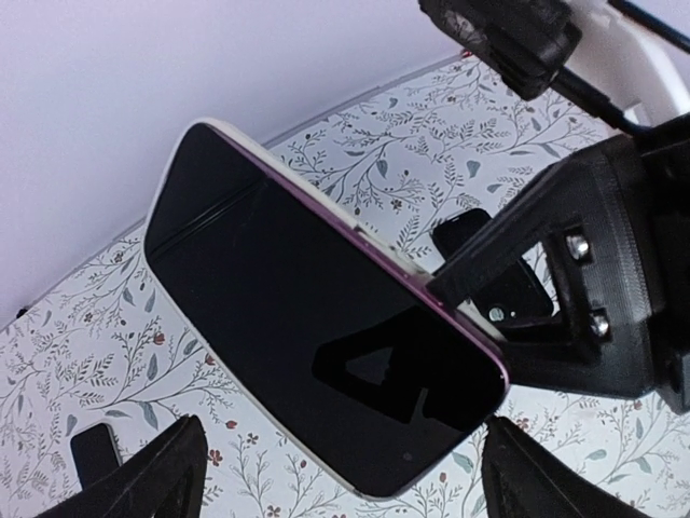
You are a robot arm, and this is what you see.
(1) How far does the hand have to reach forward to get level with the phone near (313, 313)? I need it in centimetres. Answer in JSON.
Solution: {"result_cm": 3}
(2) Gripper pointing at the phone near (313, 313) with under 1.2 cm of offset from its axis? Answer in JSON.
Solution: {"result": false}
